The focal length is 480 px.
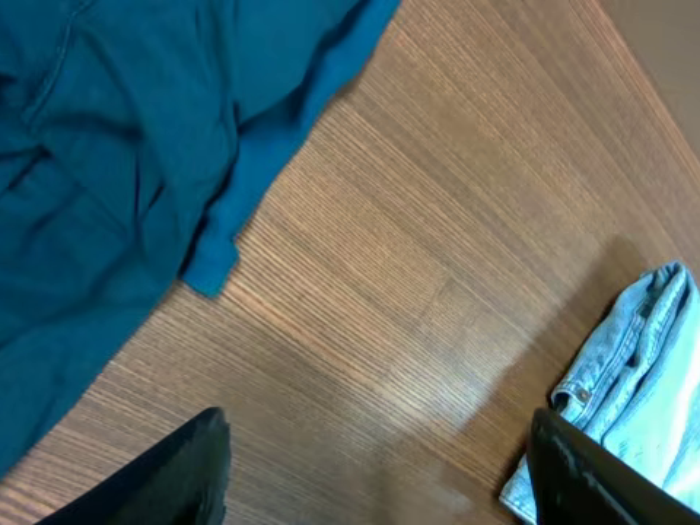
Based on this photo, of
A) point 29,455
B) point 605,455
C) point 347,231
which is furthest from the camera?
point 347,231

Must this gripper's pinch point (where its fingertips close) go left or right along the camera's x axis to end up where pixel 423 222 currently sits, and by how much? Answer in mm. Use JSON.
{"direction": "right", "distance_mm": 44}

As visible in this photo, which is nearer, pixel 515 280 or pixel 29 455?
pixel 29 455

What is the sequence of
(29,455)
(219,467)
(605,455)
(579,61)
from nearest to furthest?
(605,455), (219,467), (29,455), (579,61)

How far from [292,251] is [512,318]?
0.575 ft

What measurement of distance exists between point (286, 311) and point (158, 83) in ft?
0.434

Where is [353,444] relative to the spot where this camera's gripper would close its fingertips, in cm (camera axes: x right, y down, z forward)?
(-0.3, 7.7, 19.5)

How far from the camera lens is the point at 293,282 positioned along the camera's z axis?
0.903ft

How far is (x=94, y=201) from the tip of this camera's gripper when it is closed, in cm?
16.9

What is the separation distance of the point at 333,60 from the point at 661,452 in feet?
1.250

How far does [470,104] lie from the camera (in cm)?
32.9

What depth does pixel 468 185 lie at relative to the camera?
32.8 centimetres

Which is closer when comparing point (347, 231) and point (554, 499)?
point (554, 499)

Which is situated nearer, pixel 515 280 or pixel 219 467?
pixel 219 467

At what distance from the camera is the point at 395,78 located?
0.997 ft

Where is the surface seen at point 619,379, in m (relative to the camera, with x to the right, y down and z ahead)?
(0.207, 0.090, 0.347)

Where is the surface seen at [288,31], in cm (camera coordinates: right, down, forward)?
(-2.9, -11.0, 22.6)

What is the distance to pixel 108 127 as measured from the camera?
0.200 m

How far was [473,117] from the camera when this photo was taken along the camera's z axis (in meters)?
0.330

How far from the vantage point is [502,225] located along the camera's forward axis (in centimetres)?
34.0

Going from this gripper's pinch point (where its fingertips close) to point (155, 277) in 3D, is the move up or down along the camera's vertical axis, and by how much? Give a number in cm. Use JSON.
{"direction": "up", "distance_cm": 2.7}

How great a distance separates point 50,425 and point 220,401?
0.250ft

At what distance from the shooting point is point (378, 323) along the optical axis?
29.8 centimetres

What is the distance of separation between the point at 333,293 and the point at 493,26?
0.229 meters

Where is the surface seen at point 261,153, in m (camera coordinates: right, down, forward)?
(-0.046, -0.058, 0.256)

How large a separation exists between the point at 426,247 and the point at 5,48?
23.1cm

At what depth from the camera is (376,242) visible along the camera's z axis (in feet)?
0.977
